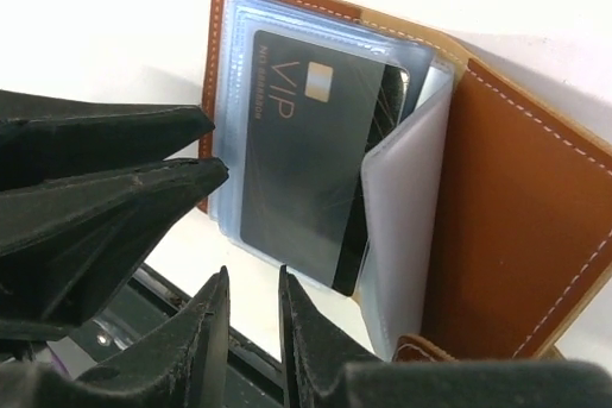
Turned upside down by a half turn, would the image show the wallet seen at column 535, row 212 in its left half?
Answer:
yes
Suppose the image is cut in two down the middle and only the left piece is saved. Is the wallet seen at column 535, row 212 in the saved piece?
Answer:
no
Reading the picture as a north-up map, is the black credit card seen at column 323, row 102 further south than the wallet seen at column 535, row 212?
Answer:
no
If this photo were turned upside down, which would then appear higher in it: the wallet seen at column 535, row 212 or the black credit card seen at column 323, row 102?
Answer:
the wallet
